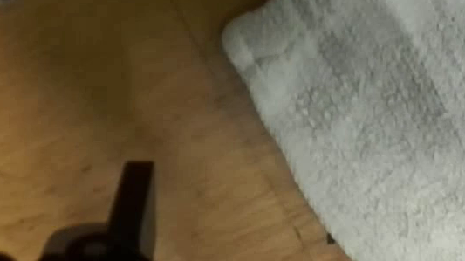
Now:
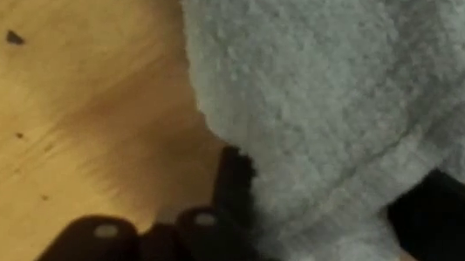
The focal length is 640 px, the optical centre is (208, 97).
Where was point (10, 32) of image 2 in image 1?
out of view
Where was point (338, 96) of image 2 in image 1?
out of view
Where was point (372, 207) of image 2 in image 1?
out of view
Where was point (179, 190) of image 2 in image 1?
out of view
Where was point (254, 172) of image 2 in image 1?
out of view
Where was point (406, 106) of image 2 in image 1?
out of view
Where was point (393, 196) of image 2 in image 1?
out of view
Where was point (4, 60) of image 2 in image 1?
out of view
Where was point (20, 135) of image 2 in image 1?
out of view
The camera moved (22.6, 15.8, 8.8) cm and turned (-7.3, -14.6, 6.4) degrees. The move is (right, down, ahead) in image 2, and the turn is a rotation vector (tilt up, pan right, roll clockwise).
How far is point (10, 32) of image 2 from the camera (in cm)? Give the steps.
In image 1: out of view, so can't triangulate
Depth ≈ 15.9 cm
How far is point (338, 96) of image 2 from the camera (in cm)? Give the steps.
In image 1: out of view, so can't triangulate
Depth ≈ 14.8 cm
